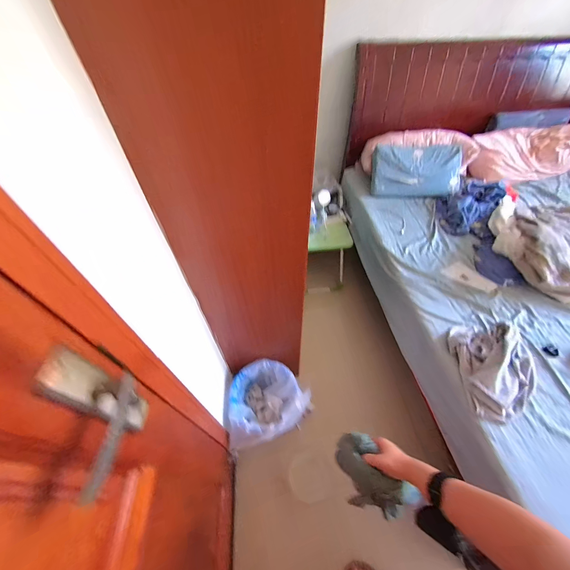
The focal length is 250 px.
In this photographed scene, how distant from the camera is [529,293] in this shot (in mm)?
1046

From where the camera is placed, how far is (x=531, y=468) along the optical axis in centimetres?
66.1

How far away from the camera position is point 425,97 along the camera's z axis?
1.60 meters

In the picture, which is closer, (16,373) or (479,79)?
(16,373)

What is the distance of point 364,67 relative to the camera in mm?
1457

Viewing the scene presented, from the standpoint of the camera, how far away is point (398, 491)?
0.51m

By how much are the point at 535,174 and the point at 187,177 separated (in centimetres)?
232.7

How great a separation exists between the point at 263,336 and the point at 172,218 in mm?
566

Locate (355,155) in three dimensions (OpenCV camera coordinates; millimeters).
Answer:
(491, -896, 1742)

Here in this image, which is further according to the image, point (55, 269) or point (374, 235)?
point (374, 235)

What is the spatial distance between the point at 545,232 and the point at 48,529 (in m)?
1.58

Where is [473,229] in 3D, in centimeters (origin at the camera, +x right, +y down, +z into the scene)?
(98.8, -29.0, 131.8)

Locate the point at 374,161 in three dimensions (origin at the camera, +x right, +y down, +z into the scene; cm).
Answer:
(55.7, -76.5, 156.2)

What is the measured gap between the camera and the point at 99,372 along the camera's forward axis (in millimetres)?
297

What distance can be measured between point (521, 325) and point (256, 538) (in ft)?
4.26

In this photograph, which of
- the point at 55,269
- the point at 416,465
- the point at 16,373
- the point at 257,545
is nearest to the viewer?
the point at 16,373

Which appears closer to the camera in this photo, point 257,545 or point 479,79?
point 257,545

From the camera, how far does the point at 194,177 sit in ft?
1.64

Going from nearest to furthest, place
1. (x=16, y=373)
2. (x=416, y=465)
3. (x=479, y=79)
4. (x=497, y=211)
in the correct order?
(x=16, y=373)
(x=416, y=465)
(x=497, y=211)
(x=479, y=79)

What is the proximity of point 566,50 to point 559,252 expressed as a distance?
5.408 ft

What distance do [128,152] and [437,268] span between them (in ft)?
4.01

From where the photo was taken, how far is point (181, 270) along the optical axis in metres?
0.66

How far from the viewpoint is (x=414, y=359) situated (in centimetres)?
100.7
